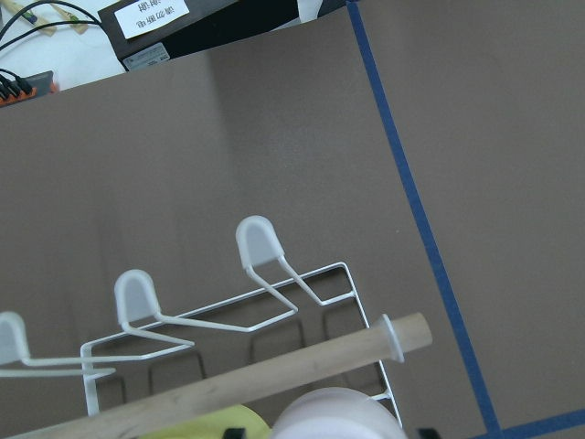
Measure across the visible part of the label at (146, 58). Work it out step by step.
Actual span ≈ 5.0 cm
Opposite edges: (127, 67), (165, 50)
Span in the image = √((165 - 127)² + (67 - 50)²) = 42 px
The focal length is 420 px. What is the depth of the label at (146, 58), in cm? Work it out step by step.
Distance from the camera = focal length × actual span / span in the image = 420 × 5.0 / 42 = 50.0 cm
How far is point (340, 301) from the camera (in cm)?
34.6
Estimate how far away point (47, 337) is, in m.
0.363
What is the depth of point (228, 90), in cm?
41.3
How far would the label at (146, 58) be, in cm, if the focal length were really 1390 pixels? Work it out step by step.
Distance from the camera = focal length × actual span / span in the image = 1390 × 5.0 / 42 = 165.5 cm
